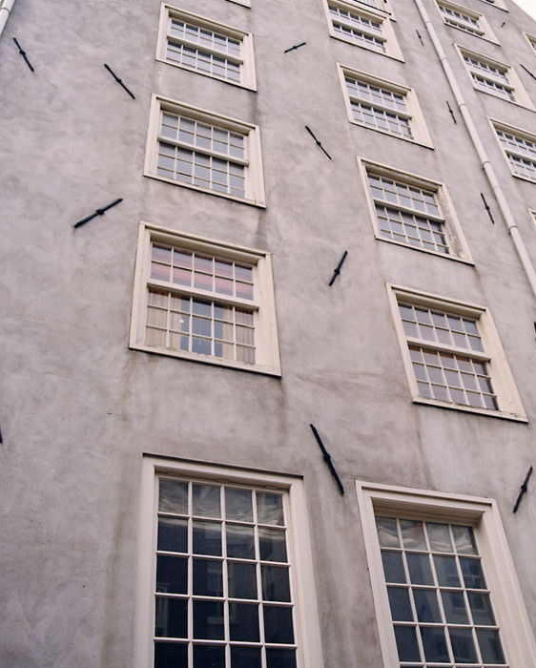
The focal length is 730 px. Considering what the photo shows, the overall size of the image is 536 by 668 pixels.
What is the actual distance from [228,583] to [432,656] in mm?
2839

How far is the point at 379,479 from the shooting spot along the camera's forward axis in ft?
33.4

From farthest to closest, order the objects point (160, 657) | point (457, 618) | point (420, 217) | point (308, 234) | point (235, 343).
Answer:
point (420, 217) > point (308, 234) > point (235, 343) > point (457, 618) > point (160, 657)

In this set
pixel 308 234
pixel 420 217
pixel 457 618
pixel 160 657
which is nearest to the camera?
pixel 160 657

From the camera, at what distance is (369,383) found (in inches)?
447

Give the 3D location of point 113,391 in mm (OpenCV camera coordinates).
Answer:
(-2008, 752, 9628)

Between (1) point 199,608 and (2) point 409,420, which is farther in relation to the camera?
(2) point 409,420

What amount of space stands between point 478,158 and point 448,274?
5397 millimetres

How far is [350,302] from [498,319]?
3.32 m

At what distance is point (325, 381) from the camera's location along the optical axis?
11036mm

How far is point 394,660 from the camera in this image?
8.64 m

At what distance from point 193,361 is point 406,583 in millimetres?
4197

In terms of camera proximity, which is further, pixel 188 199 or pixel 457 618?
pixel 188 199

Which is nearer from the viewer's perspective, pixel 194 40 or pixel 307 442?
pixel 307 442

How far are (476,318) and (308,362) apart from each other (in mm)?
4430

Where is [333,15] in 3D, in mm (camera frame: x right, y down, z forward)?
(1943, -9417, 21371)

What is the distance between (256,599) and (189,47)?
1299 cm

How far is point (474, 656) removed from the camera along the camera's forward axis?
929 cm

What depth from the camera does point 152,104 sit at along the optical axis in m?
14.4

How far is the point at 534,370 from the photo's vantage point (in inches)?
515

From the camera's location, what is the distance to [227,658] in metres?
8.00

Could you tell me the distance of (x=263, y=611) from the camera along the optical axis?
335 inches

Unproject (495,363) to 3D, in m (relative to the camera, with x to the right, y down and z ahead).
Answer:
(4.19, 0.54, 13.08)
